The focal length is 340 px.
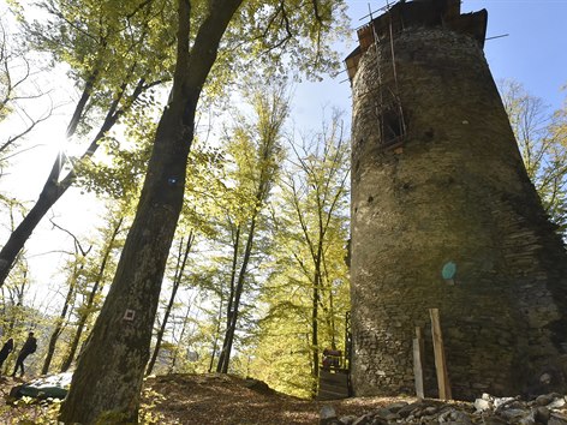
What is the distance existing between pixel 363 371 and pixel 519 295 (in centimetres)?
332

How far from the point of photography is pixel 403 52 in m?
9.79

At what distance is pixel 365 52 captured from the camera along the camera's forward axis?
11153 mm

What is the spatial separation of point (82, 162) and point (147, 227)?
5.81 metres

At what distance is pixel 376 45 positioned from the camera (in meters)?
10.6

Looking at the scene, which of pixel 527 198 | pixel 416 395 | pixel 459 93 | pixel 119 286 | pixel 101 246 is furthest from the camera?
pixel 101 246

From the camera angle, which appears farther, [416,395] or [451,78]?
[451,78]

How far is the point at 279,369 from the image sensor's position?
41.0ft

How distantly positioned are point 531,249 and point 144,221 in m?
6.90

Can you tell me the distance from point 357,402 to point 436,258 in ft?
10.5

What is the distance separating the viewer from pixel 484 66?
9.63 meters

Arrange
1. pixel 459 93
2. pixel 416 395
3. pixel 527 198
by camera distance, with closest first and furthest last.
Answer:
1. pixel 416 395
2. pixel 527 198
3. pixel 459 93

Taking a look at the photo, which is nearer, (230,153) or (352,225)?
(352,225)

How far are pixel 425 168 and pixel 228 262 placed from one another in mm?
9099

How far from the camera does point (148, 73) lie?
944 cm

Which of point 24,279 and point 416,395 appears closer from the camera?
point 416,395

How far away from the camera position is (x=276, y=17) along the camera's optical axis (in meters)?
8.30

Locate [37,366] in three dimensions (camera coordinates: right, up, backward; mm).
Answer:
(-19482, -12228, -26134)

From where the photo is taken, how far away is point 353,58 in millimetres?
12147

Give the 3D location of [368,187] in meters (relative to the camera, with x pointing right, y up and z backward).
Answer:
(2.17, 0.63, -8.80)

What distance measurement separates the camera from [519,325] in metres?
6.15

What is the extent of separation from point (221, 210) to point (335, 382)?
197 inches

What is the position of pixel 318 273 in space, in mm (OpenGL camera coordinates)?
(1245, -2176, -12158)
